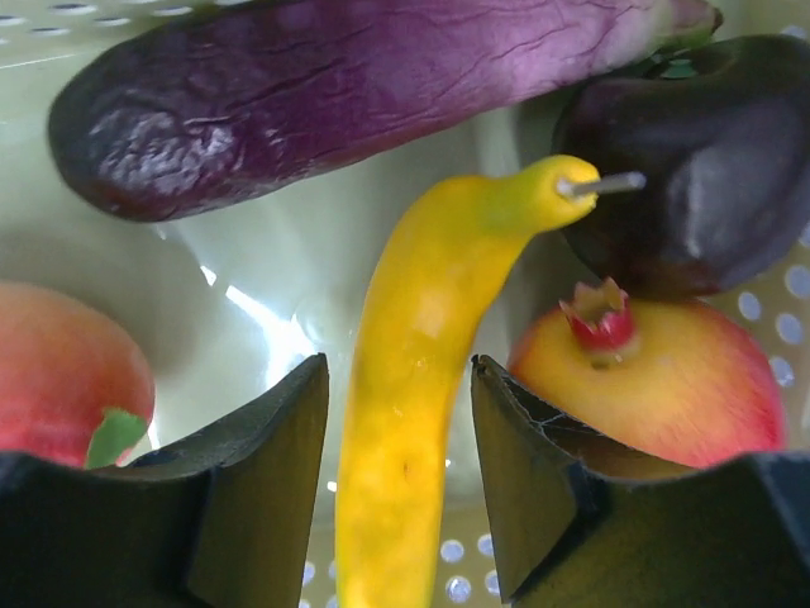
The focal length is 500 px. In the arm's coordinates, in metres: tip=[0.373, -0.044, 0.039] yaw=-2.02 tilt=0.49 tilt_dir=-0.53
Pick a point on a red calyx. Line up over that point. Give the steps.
Red calyx: pixel (603, 328)
Going straight down, the gripper lands at: (398, 361)
Gap right in the picture ~ 0.049 m
Gap up in the picture ~ 0.023 m
Picture right, in the arm's axes = (cos(yaw), sin(yaw)) = (cos(-2.02), sin(-2.02)) = (-0.434, -0.901)
Picture up, in the arm's axes = (-sin(yaw), cos(yaw)) = (0.901, -0.434)
Move = gap right * picture right + gap up * picture up = 0.049 * (-0.434, -0.901) + 0.023 * (0.901, -0.434) = (-0.001, -0.054) m
New position = tip + move = (0.373, -0.044) + (-0.001, -0.054) = (0.372, -0.098) m
Length of the move = sqrt((-0.001)**2 + (-0.054)**2) = 0.054 m
Lined up before moving (within 0.02 m)? 0.054 >= 0.02, so no
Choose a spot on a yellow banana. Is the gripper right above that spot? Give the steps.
Yellow banana: pixel (424, 329)
Going straight down, the gripper lands at: (398, 361)
Gap right in the picture ~ 0.007 m
Gap up in the picture ~ 0.016 m
Picture right, in the arm's axes = (cos(yaw), sin(yaw)) = (cos(-2.02), sin(-2.02)) = (-0.434, -0.901)
Picture up, in the arm's axes = (-sin(yaw), cos(yaw)) = (0.901, -0.434)
Move = gap right * picture right + gap up * picture up = 0.007 * (-0.434, -0.901) + 0.016 * (0.901, -0.434) = (0.011, -0.013) m
New position = tip + move = (0.373, -0.044) + (0.011, -0.013) = (0.384, -0.057) m
Length of the move = sqrt(0.011**2 + (-0.013)**2) = 0.017 m
Lined up (within 0.02 m)? 0.017 < 0.02, so yes
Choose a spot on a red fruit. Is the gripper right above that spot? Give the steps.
Red fruit: pixel (57, 367)
Going straight down, the gripper lands at: (398, 361)
Gap right in the picture ~ -0.089 m
Gap up in the picture ~ 0.010 m
Picture right, in the arm's axes = (cos(yaw), sin(yaw)) = (cos(-2.02), sin(-2.02)) = (-0.434, -0.901)
Picture up, in the arm's axes = (-sin(yaw), cos(yaw)) = (0.901, -0.434)
Move = gap right * picture right + gap up * picture up = -0.089 * (-0.434, -0.901) + 0.010 * (0.901, -0.434) = (0.048, 0.076) m
New position = tip + move = (0.373, -0.044) + (0.048, 0.076) = (0.421, 0.032) m
Length of the move = sqrt(0.048**2 + 0.076**2) = 0.090 m
Lined up (within 0.02 m)? 0.090 >= 0.02, so no
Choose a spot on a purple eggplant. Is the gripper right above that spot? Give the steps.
Purple eggplant: pixel (343, 89)
Going straight down, the gripper lands at: (398, 361)
Gap right in the picture ~ -0.012 m
Gap up in the picture ~ 0.075 m
Picture right, in the arm's axes = (cos(yaw), sin(yaw)) = (cos(-2.02), sin(-2.02)) = (-0.434, -0.901)
Picture up, in the arm's axes = (-sin(yaw), cos(yaw)) = (0.901, -0.434)
Move = gap right * picture right + gap up * picture up = -0.012 * (-0.434, -0.901) + 0.075 * (0.901, -0.434) = (0.073, -0.022) m
New position = tip + move = (0.373, -0.044) + (0.073, -0.022) = (0.446, -0.066) m
Length of the move = sqrt(0.073**2 + (-0.022)**2) = 0.076 m
Lined up (within 0.02 m)? 0.076 >= 0.02, so no
